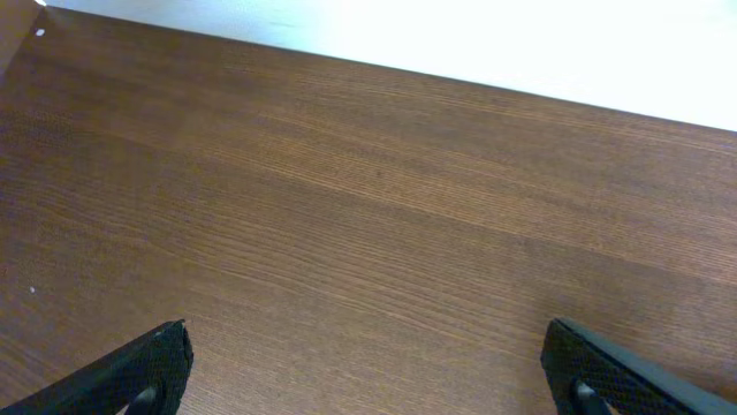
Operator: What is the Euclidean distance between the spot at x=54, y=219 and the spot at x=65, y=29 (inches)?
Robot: 10.1
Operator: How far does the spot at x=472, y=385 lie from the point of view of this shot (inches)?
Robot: 12.4
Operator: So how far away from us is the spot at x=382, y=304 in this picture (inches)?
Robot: 13.4
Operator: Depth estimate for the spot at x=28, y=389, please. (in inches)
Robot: 13.7
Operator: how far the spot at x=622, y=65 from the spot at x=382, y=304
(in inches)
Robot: 11.8
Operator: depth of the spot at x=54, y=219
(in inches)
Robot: 15.6
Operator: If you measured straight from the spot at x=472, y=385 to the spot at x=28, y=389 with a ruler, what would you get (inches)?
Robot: 16.1
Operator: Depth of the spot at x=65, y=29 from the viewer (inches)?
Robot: 18.6
